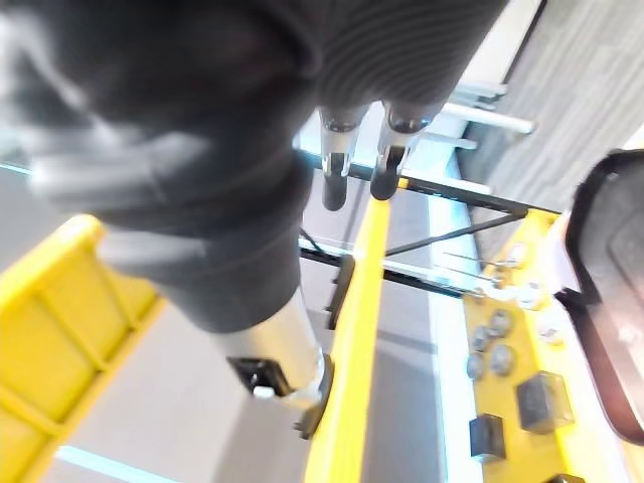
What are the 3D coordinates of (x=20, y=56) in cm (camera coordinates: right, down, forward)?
(-3.4, -2.3, 3.5)

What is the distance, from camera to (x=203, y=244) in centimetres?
5.3

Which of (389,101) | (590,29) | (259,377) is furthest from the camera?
(590,29)

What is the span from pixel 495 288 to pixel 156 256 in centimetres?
112.2

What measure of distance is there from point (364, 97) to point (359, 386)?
50.3cm

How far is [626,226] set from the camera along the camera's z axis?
0.354m

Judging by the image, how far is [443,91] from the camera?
0.070 m

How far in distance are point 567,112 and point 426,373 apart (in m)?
1.165

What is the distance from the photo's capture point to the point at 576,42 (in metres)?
1.200

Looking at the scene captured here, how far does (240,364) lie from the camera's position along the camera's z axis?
88 millimetres

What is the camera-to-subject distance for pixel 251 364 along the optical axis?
8.8 centimetres

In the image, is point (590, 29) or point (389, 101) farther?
point (590, 29)

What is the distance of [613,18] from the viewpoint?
3.276 feet

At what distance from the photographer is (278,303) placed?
0.078 meters

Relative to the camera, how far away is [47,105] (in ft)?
0.126

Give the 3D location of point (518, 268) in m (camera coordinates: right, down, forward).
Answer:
(0.609, 0.043, 0.889)

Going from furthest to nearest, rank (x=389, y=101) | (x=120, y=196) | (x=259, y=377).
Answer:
1. (x=259, y=377)
2. (x=389, y=101)
3. (x=120, y=196)

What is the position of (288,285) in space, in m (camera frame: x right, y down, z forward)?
(-0.006, 0.008, 0.079)

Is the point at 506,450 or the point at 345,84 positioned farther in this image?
the point at 506,450

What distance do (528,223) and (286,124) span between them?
1059 millimetres

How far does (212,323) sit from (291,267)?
0.075 ft

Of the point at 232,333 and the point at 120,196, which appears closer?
the point at 120,196
